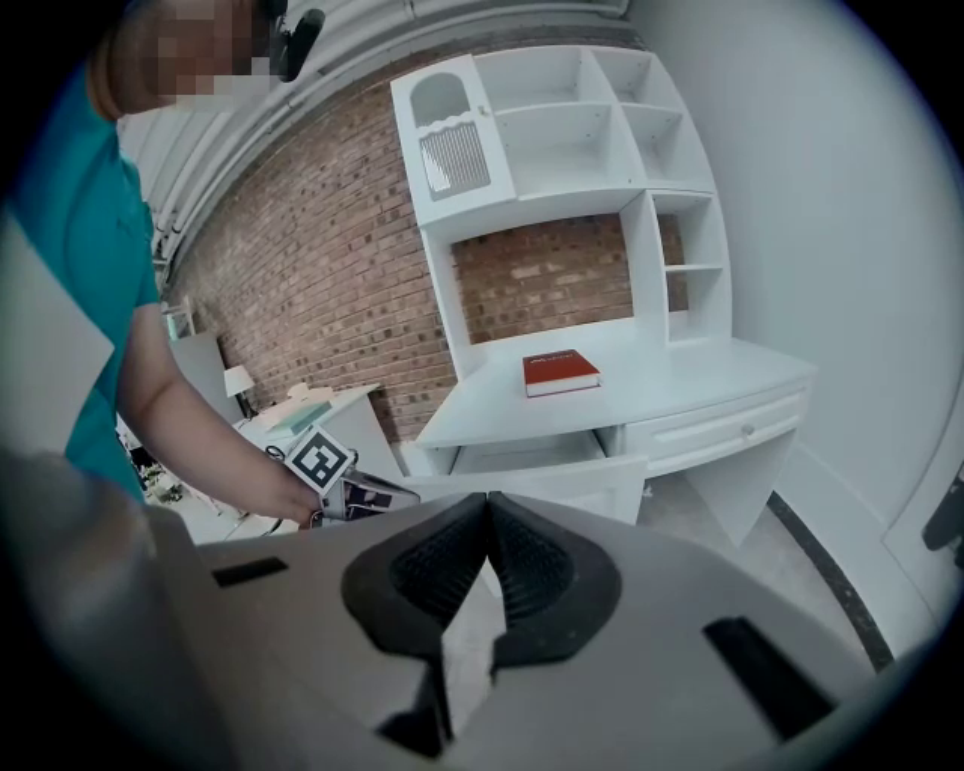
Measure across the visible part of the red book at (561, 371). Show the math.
Physical size: about 17.2 cm
Endpoints: (525, 377), (593, 366)
Size in the image = sqrt((593 - 525)^2 + (377 - 366)^2) = 69 px
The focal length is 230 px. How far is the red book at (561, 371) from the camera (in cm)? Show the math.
Distance = focal length * physical size / size in the image = 230 * 17.2 / 69 = 57.3 cm
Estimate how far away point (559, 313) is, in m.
0.934
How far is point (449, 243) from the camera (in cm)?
82.2
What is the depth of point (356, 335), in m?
1.086
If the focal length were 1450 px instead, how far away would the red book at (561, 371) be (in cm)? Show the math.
Distance = focal length * physical size / size in the image = 1450 * 17.2 / 69 = 361.4 cm
